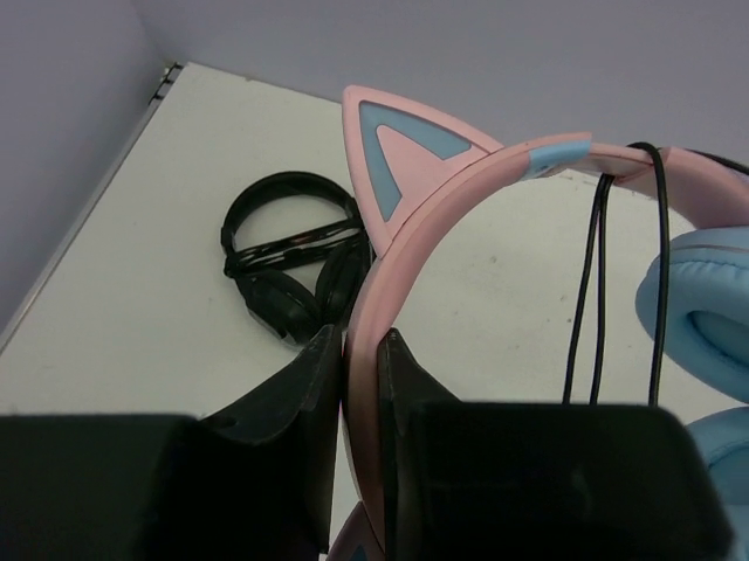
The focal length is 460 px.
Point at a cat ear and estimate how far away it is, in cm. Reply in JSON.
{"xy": [406, 146], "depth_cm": 13.3}
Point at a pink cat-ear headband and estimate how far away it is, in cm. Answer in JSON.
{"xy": [423, 166], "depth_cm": 13.2}
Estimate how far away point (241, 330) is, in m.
0.484
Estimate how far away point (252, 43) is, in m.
0.562
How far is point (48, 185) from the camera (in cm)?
50.5
